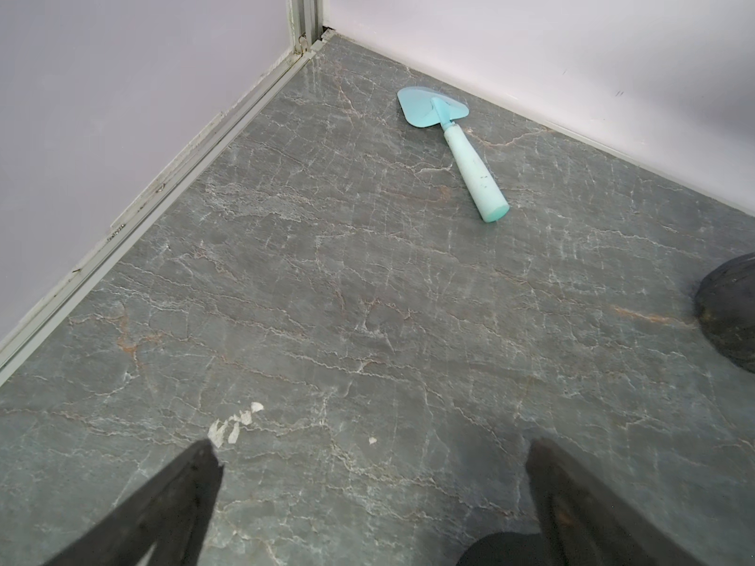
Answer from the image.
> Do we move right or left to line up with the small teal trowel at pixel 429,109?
right
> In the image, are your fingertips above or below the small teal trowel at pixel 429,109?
below
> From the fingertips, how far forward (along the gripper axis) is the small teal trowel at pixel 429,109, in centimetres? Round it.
32 centimetres
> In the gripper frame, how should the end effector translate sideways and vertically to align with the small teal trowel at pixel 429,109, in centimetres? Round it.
right: 7 centimetres / up: 9 centimetres
